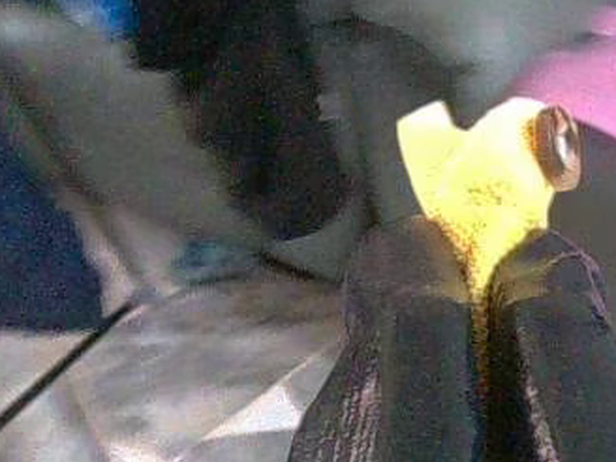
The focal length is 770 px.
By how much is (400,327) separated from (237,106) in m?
0.75

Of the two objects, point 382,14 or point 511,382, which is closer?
point 511,382

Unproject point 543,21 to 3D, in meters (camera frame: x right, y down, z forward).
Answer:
(0.289, -0.257, 0.900)

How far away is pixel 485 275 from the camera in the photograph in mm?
84

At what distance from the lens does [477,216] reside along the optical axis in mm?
89

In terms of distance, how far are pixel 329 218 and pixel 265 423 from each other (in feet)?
1.22

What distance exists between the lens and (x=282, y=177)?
0.83 m

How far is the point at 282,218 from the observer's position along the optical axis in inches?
33.96

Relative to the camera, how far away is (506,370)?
6.9 centimetres

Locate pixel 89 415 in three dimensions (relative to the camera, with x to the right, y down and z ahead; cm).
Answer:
(-30.6, 26.4, 113.8)

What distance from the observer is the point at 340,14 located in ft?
3.08

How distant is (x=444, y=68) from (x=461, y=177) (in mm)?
803

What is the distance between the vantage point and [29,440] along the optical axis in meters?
1.11

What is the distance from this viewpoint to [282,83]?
30.84 inches

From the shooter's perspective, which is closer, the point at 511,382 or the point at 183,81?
the point at 511,382

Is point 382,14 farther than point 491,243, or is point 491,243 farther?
point 382,14

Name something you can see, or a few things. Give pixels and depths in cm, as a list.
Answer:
- yellow cloth [470, 169]: 9.1 cm
